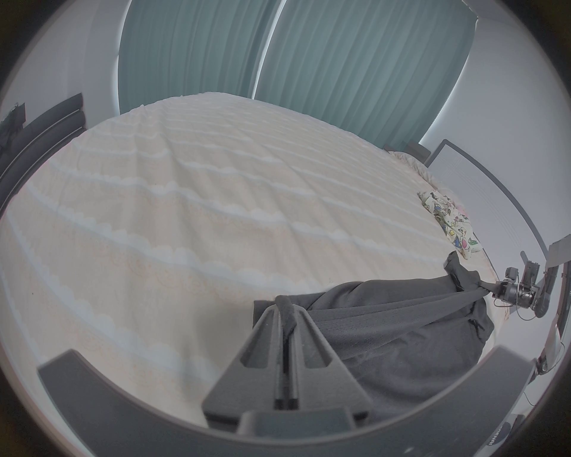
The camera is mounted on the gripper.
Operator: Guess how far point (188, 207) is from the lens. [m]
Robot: About 0.153 meters.
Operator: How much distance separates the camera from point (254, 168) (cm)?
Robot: About 24.5 centimeters.
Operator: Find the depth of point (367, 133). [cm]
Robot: About 131.7 centimeters.
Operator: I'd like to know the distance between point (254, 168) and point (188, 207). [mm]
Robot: About 132 millimeters.
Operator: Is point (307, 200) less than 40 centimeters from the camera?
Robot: Yes.
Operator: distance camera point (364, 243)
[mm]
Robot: About 208 millimeters.
